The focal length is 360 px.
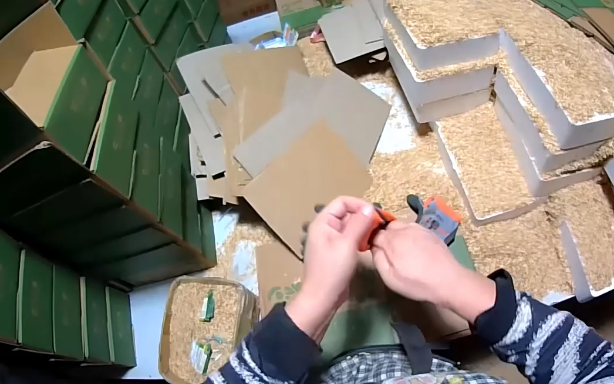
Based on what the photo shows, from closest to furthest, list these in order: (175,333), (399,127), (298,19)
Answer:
(175,333) → (399,127) → (298,19)

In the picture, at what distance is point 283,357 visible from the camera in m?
0.352

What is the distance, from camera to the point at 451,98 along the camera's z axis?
723 mm

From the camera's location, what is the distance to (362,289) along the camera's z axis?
674mm

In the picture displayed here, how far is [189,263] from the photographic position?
0.749 metres

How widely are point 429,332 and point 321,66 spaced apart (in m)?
0.738

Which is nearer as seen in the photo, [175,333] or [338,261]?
[338,261]

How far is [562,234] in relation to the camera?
586mm

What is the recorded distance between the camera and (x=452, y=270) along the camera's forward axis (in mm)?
370

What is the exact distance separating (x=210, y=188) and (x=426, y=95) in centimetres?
49.4

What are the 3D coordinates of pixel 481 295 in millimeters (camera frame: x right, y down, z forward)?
(186, 111, 344)

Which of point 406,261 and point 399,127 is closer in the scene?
point 406,261

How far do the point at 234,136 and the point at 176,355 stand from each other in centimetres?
47.6

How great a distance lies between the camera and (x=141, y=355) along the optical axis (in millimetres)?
741

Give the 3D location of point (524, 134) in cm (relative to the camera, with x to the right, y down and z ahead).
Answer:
(41.2, -11.2, 59.2)

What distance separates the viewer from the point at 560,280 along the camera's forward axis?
0.591 meters

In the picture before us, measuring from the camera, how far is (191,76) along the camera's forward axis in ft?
2.696

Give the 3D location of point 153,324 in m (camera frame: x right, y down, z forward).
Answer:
(-0.384, 0.320, 0.788)

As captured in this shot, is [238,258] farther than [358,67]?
No

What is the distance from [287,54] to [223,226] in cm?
47.1

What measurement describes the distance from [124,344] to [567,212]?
40.39 inches

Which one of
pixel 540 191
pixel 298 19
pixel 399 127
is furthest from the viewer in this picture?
pixel 298 19

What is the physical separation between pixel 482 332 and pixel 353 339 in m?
0.328
